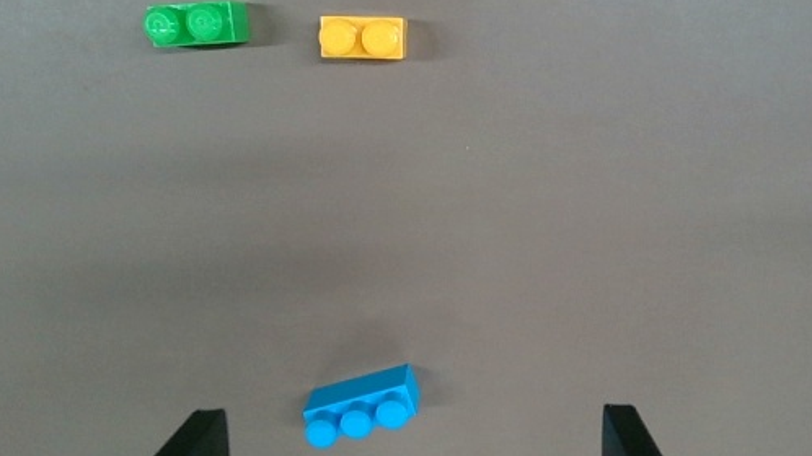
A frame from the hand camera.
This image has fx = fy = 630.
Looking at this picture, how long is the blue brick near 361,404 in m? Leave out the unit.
0.104
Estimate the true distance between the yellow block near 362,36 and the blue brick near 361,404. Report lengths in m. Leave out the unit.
0.313
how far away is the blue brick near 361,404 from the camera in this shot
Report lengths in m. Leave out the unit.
0.549
